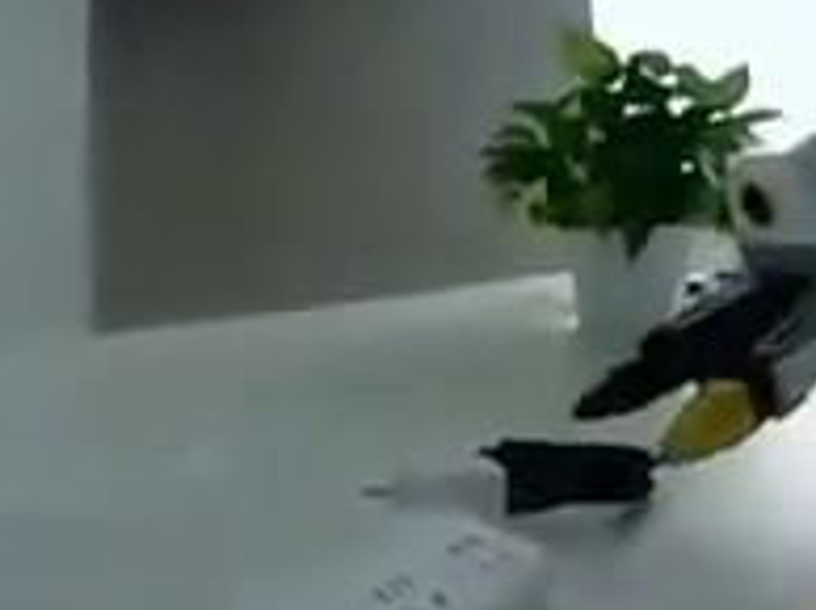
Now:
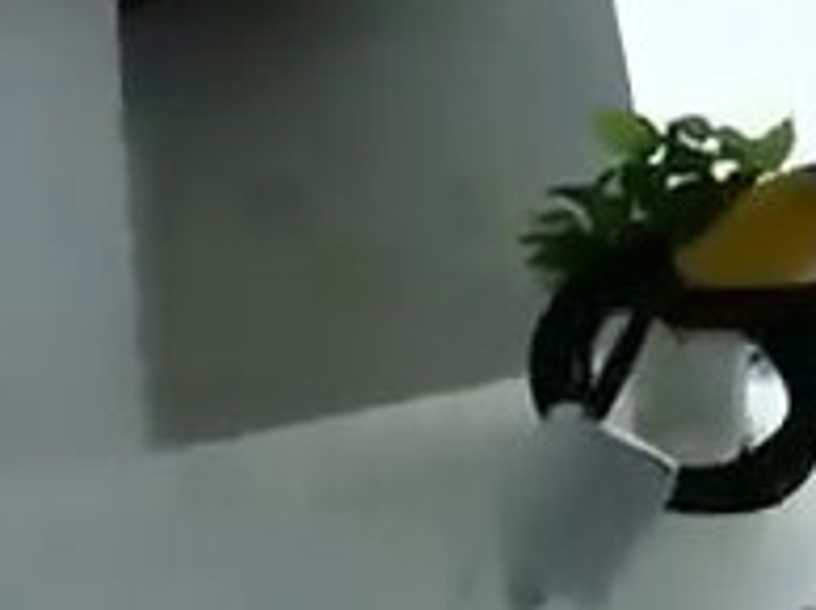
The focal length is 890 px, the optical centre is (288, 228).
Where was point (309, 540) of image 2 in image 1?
[276, 409]
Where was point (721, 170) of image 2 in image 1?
[677, 105]
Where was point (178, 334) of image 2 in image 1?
[127, 226]
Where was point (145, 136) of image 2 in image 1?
[108, 29]
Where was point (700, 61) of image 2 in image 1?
out of view
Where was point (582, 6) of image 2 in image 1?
out of view
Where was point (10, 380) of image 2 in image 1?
out of view
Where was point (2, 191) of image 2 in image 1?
out of view
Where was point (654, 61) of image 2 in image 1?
out of view
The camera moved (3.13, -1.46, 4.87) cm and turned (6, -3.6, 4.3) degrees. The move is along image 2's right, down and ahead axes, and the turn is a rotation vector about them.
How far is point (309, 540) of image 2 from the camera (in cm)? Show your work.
In image 1: (276, 409)
Lens distortion: too large to triangulate
Estimated depth ≈ 60.5 cm
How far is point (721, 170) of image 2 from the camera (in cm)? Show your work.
In image 1: (677, 105)
Lens distortion: too large to triangulate
Estimated depth ≈ 90.2 cm
